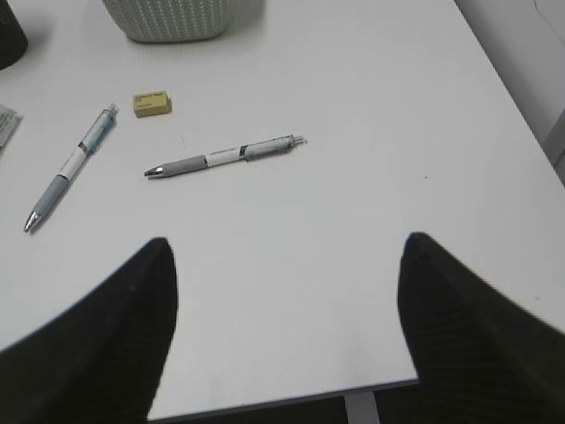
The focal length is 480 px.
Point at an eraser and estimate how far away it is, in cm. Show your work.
Pixel: (153, 103)
Edges: (133, 107), (170, 100)
Size in pixels = sqrt((170 - 133)**2 + (107 - 100)**2) = 38 px
Real size ~ 3.5 cm
Distance = focal length * real size / size in pixels = 480 * 3.5 / 38 = 44.2 cm
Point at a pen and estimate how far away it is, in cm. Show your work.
Pixel: (88, 146)
Edges: (26, 232), (117, 106)
Size in pixels = sqrt((117 - 26)**2 + (232 - 106)**2) = 155 px
Real size ~ 14.7 cm
Distance = focal length * real size / size in pixels = 480 * 14.7 / 155 = 45.5 cm
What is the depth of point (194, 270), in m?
0.365
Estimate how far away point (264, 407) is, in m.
0.311
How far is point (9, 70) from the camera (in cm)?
50.8
